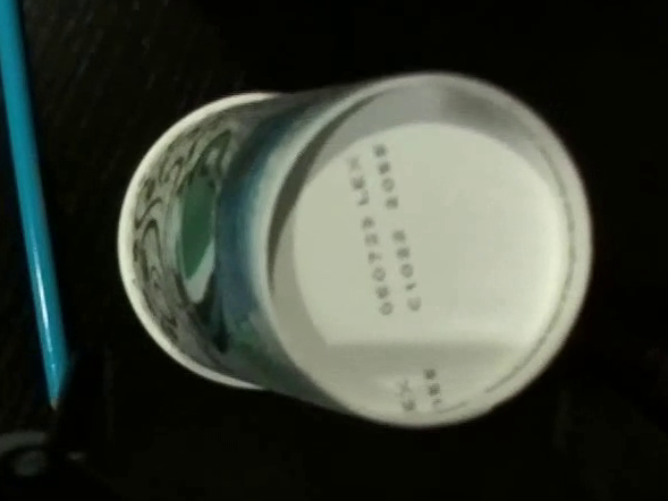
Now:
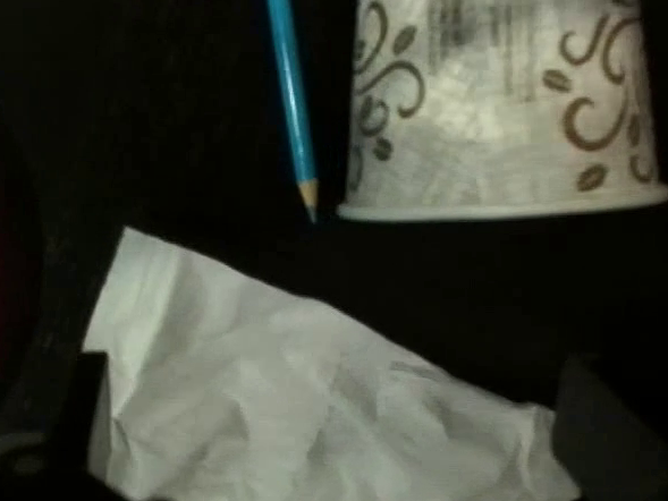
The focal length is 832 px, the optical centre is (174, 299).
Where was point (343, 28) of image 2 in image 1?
[104, 234]
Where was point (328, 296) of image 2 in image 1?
out of view
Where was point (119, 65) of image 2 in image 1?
out of view
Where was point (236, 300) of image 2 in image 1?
out of view
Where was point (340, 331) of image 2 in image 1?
out of view
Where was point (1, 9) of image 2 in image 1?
out of view
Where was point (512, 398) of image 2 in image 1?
out of view
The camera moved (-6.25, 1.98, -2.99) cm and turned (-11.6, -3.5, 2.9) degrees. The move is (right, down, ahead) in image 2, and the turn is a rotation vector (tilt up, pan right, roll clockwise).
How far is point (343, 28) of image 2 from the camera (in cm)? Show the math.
Same point in image 1: (104, 234)
Lens distortion: small
Without the rotation = (104, 234) rotated by (11.6, 3.5, -2.9) degrees = (146, 62)
Disparity in x = 146 - 343 = -197 px
Pixels from centre = 146 - 174 = -28 px
Depth = (focal length * move right - pixels from centre * move ahead) / disparity = (832 * (-6.25) - (-28) * (-2.99)) / (-197) = (-5200 - 83.72) / (-197) = -5283.72 / (-197) = 26.8 cm
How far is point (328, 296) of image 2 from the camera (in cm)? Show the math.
Same point in image 1: out of view, so can't triangulate
Depth ≈ 29.3 cm
